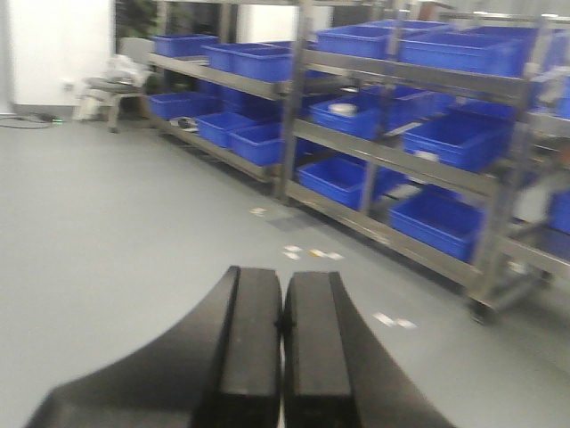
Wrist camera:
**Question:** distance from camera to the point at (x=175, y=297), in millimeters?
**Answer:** 1811 millimeters

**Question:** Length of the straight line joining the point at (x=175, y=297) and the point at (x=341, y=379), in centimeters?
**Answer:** 183.1 centimeters

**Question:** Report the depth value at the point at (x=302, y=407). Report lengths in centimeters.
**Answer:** 7.0 centimeters

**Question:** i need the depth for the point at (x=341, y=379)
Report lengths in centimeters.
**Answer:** 7.3 centimeters

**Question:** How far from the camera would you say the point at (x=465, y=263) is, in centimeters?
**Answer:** 201.4 centimeters

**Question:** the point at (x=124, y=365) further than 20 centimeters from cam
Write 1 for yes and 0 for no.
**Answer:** 0

